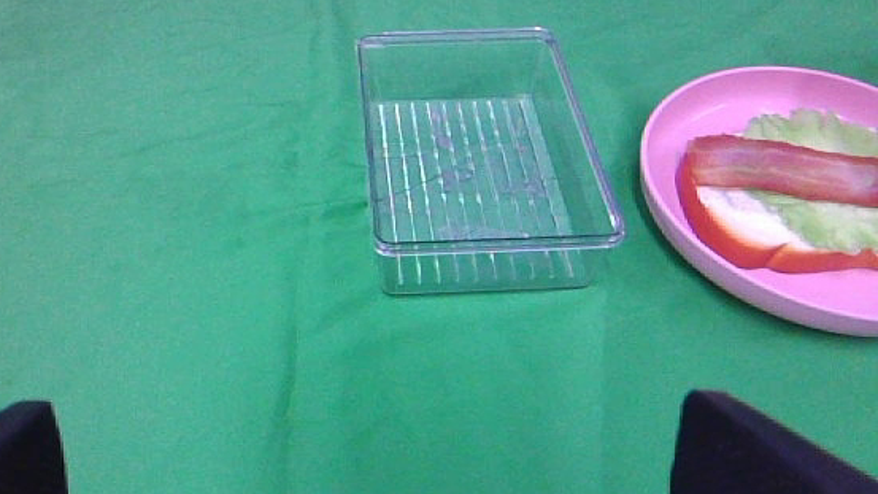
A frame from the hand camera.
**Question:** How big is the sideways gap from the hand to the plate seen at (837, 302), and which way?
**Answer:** 26.3 centimetres to the right.

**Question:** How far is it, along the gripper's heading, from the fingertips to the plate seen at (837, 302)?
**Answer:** About 29.0 centimetres, forward only.

